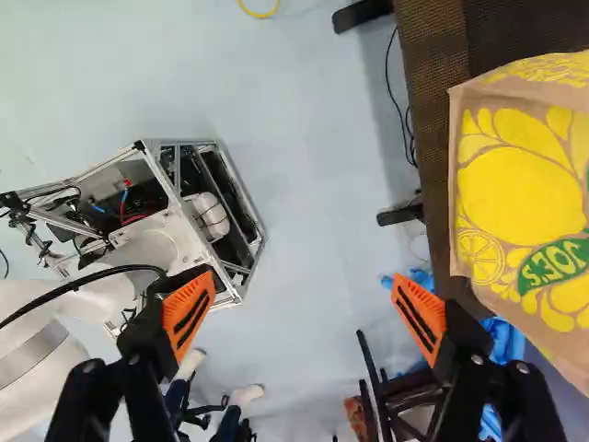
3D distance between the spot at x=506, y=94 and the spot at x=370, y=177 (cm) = 80.1
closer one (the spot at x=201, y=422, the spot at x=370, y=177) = spot at x=370, y=177
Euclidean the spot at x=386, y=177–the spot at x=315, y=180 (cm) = 35.4
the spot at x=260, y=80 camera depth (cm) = 96.5
